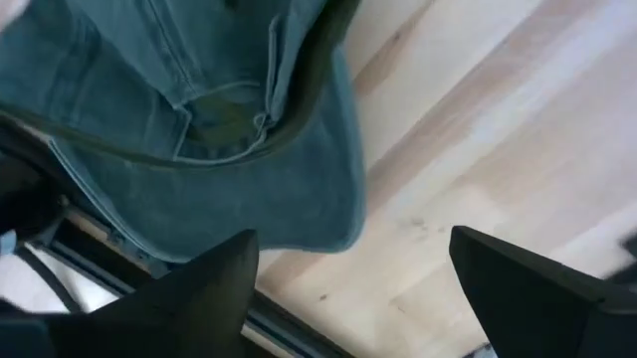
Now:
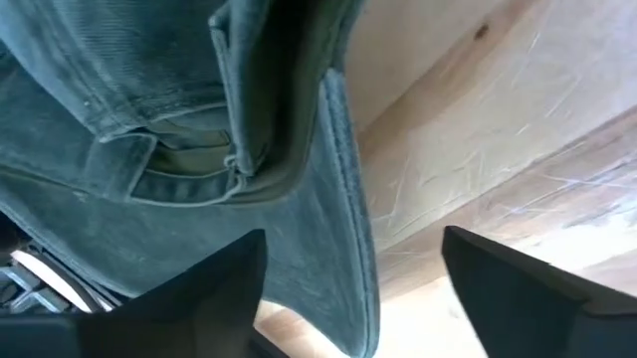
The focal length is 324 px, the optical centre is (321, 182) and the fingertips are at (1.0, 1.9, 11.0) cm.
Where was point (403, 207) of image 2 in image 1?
[368, 144]
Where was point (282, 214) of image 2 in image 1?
[294, 152]
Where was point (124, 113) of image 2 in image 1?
[200, 84]
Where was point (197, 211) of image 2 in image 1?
[219, 172]
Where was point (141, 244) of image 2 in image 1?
[170, 206]
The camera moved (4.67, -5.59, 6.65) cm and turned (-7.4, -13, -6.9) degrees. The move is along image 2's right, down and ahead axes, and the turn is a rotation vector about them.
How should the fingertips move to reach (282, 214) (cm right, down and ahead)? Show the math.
Match in image 1: (294, 152)
Lens distortion: small
Without the rotation = (294, 152) rotated by (7.4, 13, 6.9) degrees = (375, 110)
Disparity in y = 110 - 214 = -104 px
Pixels from centre = 110 - 182 = -72 px
Depth = (focal length * move down - pixels from centre * move ahead) / disparity = (324 * (-5.59) - (-72) * 6.65) / (-104) = (-1811.16 - (-478.8)) / (-104) = -1332.36 / (-104) = 12.8 cm
Right of the camera = (x - centre x) * depth / focal length = (282 - 321) * 12.8 / 324 = -1.5 cm
Down from the camera = (y - centre y) * depth / focal length = (214 - 182) * 12.8 / 324 = 1.3 cm
Offset = (right, down, depth) - fingertips = (-1.5, 1.3, 12.8) - (1.0, 1.9, 11.0) = (-2.5, -0.6, 1.8) cm
Would closing now pinch that exact spot? no
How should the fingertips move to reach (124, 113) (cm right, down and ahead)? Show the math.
Match in image 1: (200, 84)
Lens distortion: small
Without the rotation = (200, 84) rotated by (7.4, 13, 6.9) degrees = (289, 33)
Disparity in x = 289 - 124 = 165 px
Pixels from centre = 289 - 321 = -32 px
Depth = (focal length * move right - pixels from centre * move ahead) / disparity = (324 * 4.67 - (-32) * 6.65) / 165 = (1513.08 - (-212.8)) / 165 = 1725.88 / 165 = 10.5 cm
Right of the camera = (x - centre x) * depth / focal length = (124 - 321) * 10.5 / 324 = -6.4 cm
Down from the camera = (y - centre y) * depth / focal length = (113 - 182) * 10.5 / 324 = -2.2 cm
Offset = (right, down, depth) - fingertips = (-6.4, -2.2, 10.5) - (1.0, 1.9, 11.0) = (-7.4, -4.1, -0.5) cm
Would closing now pinch that exact spot? no
